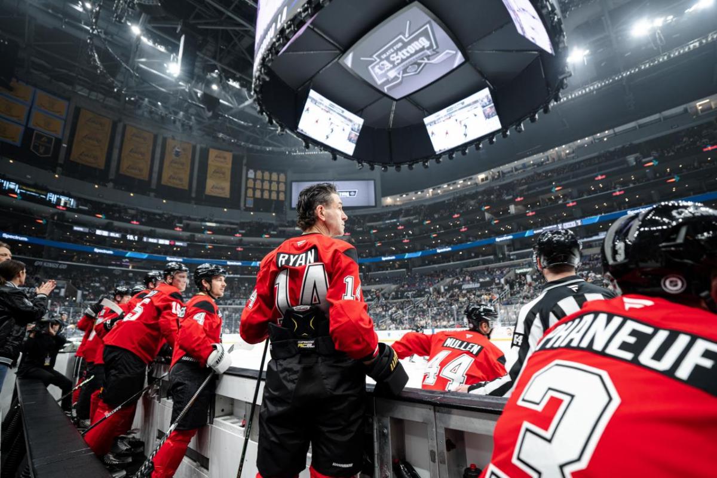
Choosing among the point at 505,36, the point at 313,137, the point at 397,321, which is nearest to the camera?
the point at 505,36

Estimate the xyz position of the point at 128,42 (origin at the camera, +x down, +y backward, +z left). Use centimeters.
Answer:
(-1153, -2011, 1353)

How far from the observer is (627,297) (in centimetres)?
70

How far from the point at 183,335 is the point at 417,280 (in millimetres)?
28819

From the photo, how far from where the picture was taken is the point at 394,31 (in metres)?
4.50

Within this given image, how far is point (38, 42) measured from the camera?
20.8m

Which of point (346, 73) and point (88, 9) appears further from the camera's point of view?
point (88, 9)

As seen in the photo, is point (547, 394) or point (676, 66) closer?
point (547, 394)

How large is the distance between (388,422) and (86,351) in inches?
216

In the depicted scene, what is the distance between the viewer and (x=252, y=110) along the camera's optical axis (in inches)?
1017

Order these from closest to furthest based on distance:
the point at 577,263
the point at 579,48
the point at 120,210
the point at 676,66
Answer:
1. the point at 577,263
2. the point at 579,48
3. the point at 676,66
4. the point at 120,210

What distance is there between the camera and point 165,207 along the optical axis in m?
31.6

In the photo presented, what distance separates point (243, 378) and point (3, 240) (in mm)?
29664

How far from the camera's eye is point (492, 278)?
2509 cm

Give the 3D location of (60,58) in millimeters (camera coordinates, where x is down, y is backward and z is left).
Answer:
(-11548, -21875, 19069)

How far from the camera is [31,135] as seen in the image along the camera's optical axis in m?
23.0

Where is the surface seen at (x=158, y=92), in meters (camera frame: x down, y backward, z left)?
(-9.71, -22.67, 13.27)

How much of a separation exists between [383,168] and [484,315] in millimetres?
3723

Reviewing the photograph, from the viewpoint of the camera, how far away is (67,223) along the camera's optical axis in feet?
88.3

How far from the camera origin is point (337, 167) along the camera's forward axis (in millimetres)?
36125

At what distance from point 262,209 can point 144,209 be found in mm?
10633

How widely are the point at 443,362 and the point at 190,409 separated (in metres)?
1.91
